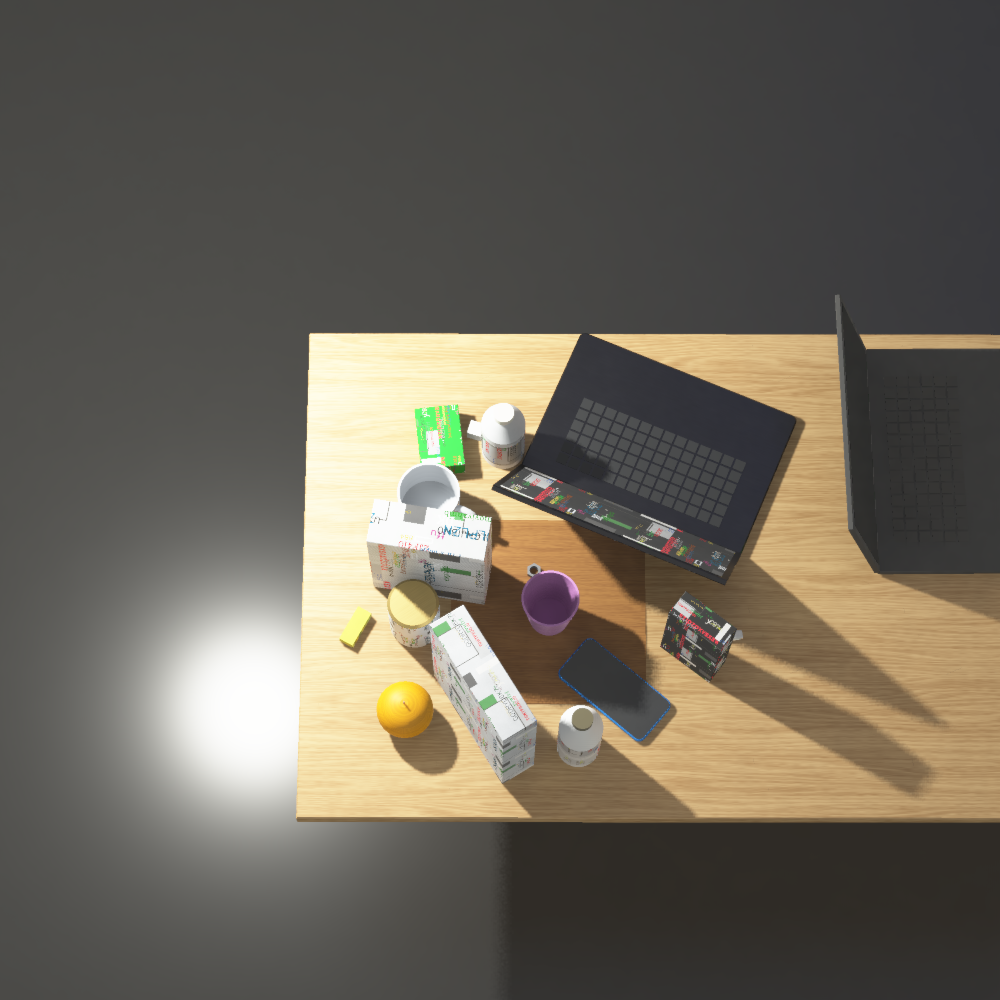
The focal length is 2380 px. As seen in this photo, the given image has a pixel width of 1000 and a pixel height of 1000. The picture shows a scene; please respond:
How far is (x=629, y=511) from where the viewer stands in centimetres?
350.6

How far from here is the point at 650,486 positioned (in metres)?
3.54

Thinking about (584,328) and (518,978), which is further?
(584,328)

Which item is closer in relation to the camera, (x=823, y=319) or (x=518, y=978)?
(x=518, y=978)

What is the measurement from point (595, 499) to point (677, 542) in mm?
153

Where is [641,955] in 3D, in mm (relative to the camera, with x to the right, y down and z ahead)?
(245, 789, 4114)

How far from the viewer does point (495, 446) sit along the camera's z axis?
347.7 centimetres

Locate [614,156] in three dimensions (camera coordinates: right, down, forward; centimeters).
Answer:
(22.2, -66.6, 460.6)

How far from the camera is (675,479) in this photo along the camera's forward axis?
3546 mm

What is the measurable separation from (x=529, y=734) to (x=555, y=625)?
0.753 feet

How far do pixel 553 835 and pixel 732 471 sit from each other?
0.93 metres

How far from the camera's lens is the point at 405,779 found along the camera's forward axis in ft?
11.20

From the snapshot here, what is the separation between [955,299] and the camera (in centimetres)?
451.2

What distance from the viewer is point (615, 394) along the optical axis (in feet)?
11.78

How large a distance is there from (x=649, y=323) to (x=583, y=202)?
11.03 inches

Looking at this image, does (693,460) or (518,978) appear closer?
(693,460)

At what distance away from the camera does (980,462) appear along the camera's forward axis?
3.56 m
